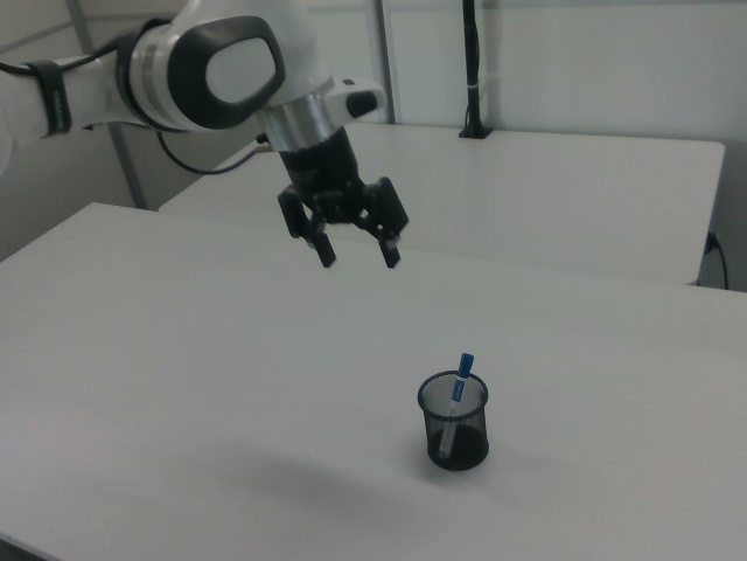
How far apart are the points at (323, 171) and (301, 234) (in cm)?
12.6
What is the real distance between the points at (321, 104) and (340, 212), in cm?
12.3
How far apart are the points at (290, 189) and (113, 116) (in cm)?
21.0
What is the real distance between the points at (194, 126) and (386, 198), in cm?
21.4
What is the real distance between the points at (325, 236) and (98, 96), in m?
0.29
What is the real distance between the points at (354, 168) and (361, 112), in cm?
6.2
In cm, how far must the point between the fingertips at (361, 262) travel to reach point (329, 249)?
4.6
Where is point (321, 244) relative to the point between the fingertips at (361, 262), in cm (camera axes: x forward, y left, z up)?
0.6, 4.7, 2.1
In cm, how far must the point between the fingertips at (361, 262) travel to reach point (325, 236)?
5.4
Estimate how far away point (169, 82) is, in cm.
60.4
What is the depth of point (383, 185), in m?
0.75
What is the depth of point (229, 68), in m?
0.61
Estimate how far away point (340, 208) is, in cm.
76.6
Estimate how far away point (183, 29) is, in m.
0.61
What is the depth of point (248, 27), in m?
0.62
